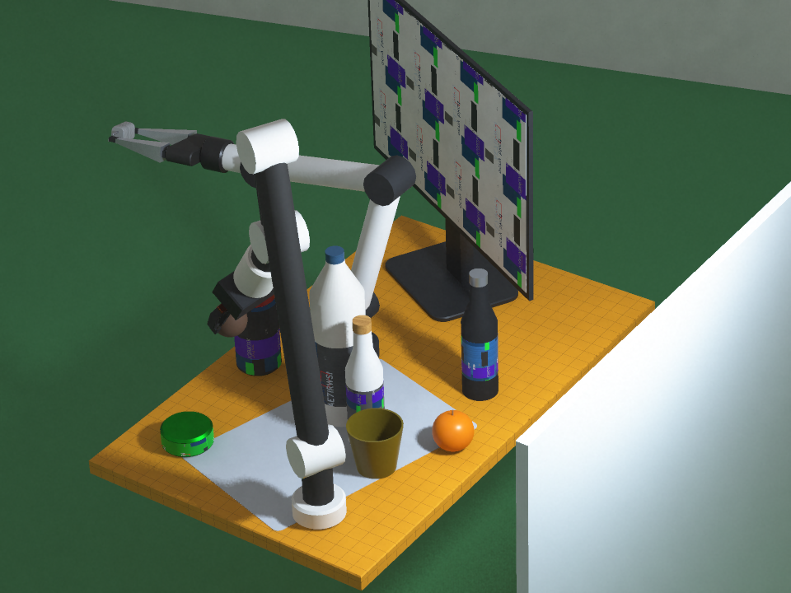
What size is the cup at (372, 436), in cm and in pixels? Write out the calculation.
Real span ≈ 11.3 cm
Edge pixels: (366, 477), (377, 407)
Span in pixels = √((377 - 366)² + (477 - 407)²) = 71 px
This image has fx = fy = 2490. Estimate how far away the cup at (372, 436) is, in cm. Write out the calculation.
Distance = focal length · real span / span in pixels = 2490 · 11.3 / 71 = 396.3 cm
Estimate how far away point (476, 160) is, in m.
4.134
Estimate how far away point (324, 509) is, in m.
3.808
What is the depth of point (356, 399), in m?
3.935
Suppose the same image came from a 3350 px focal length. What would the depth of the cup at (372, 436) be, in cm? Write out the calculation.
Distance = focal length · real span / span in pixels = 3350 · 11.3 / 71 = 533.2 cm
